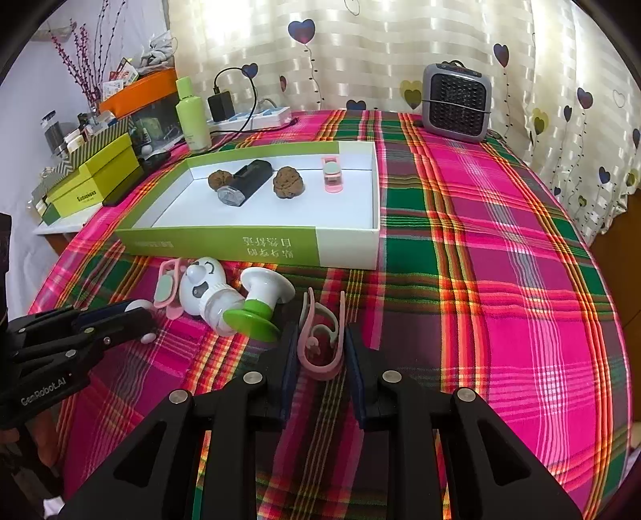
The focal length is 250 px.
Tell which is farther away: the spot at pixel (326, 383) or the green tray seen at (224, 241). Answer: the green tray seen at (224, 241)
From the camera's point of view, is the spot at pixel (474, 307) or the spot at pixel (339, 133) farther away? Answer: the spot at pixel (339, 133)
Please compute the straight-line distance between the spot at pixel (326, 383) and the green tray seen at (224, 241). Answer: 11.4 cm
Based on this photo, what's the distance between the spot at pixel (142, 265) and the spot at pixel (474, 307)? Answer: 27.9 cm
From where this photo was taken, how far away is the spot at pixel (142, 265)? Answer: 19.5 cm
